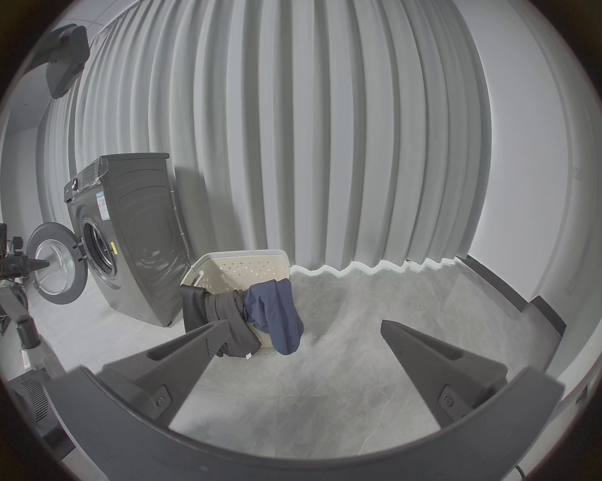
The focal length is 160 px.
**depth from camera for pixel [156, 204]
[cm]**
Around 61.6 centimeters.

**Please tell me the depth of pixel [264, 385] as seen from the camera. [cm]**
Around 46.0 centimeters.

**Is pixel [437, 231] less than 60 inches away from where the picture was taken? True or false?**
True.

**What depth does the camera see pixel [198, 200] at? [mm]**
Around 938 millimeters.

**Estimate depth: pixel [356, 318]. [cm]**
Around 74.8 centimeters.

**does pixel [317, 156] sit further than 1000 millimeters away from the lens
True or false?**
False.

